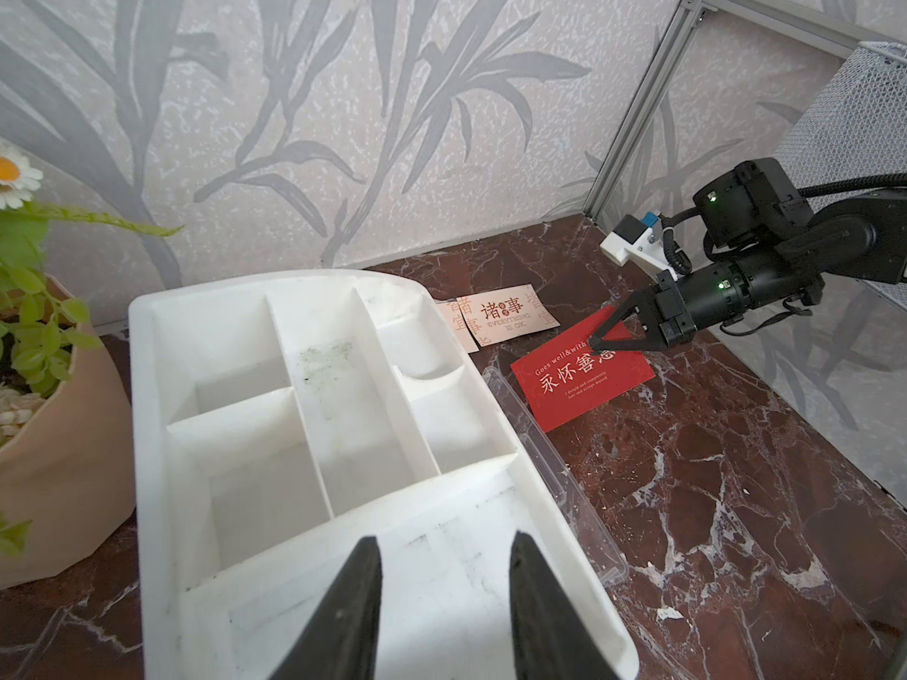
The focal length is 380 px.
- The flower pot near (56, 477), relative to the gripper: left side or right side?
Options: left | right
- left
- Figure out the distance from the fingertips to the potted plant.
Options: 276 mm | 127 mm
- 276 mm
- which one closer to gripper, the white organiser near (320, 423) or the red card?
Options: the white organiser | the red card
- the white organiser
- how far do I still have to push forward to be even with the flower pot
Options: 124 mm | 263 mm
- 124 mm
